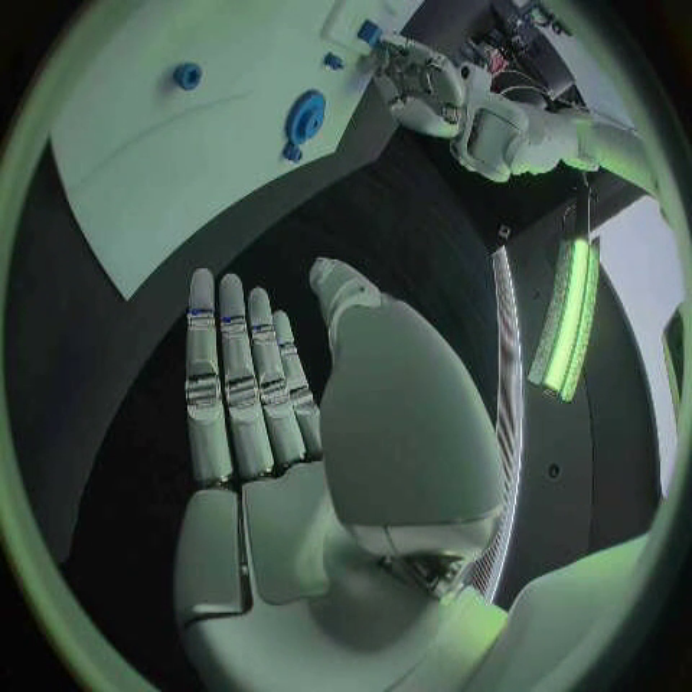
> Not the pixel distance, the real one: how far is the spot at (178, 253) from the spot at (179, 267)? A rough figure will do. Use a full sentence.
The actual distance between the spot at (178, 253) and the spot at (179, 267) is close to 20 millimetres.
> How far off is the spot at (245, 257) from whoever took this picture? A rough figure will do. Tell me briefly.
The depth at the spot at (245, 257) is 296 millimetres.
> how far apart the spot at (227, 170) and the spot at (244, 192)
A rough figure will do. Use a full sentence.
The real-world distance between the spot at (227, 170) and the spot at (244, 192) is approximately 47 millimetres.
> Find the distance between the spot at (244, 192) and the camera. A rough figure will do. Tell me briefly.
The depth at the spot at (244, 192) is 186 millimetres.
> How far are the spot at (211, 215) and the spot at (245, 257) from each other? A rough figure will do. Use a full sentence.
Taking depth into account, the spot at (211, 215) and the spot at (245, 257) are 137 millimetres apart.
> Checking: how far is the spot at (188, 216) from my camera right now? A rough figure will do. Tell me briefly.
The depth at the spot at (188, 216) is 132 millimetres.
